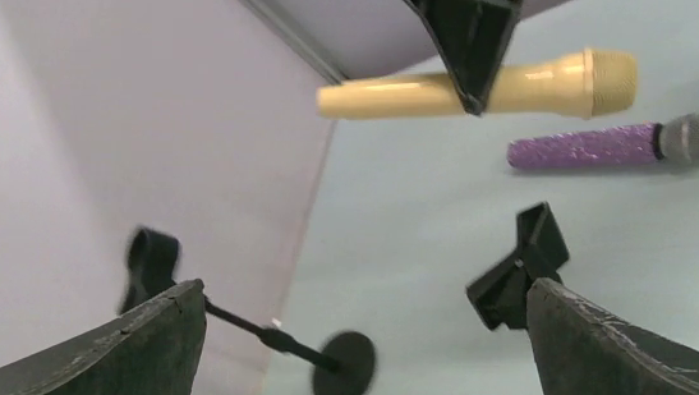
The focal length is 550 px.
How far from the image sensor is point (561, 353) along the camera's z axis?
11.9 cm

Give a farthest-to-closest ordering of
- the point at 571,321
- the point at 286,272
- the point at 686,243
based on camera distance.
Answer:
the point at 286,272, the point at 686,243, the point at 571,321

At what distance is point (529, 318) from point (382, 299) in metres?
0.63

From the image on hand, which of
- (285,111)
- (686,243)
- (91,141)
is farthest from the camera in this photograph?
(285,111)

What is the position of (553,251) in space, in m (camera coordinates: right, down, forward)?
(0.114, 0.030, 0.299)

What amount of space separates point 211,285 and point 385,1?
1.879ft

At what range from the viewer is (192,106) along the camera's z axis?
0.90 metres

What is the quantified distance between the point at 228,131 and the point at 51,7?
0.30m

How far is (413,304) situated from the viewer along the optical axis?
723 mm

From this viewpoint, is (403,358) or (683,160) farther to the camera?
(403,358)

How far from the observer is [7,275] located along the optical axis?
26.26 inches

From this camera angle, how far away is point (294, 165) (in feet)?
3.41

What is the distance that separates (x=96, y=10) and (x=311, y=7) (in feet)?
1.23

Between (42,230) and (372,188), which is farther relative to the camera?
(372,188)

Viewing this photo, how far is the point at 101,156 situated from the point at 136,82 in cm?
13.3

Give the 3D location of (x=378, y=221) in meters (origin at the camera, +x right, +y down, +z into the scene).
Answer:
(0.047, 0.039, 0.856)

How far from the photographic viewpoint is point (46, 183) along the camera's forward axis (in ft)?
2.37

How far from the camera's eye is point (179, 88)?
895mm

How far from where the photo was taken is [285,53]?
1082mm

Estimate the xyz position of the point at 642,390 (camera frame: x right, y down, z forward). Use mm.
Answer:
(47, 31, 84)

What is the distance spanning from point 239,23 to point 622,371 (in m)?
1.01

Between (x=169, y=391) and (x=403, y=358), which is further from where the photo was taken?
(x=403, y=358)

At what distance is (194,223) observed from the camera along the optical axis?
86.3 centimetres
